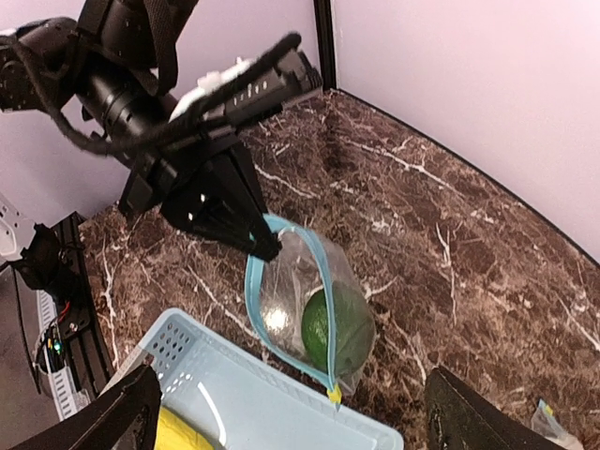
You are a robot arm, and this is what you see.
**Question:** Tell me the distance from the camera to pixel (x=436, y=301).
**Answer:** 400 millimeters

**Question:** Pixel (x=269, y=416) from pixel (x=262, y=255), distance?
**Answer:** 233 millimeters

**Question:** How far into the scene is pixel (x=366, y=115), counting from the camera?
**Answer:** 688 millimeters

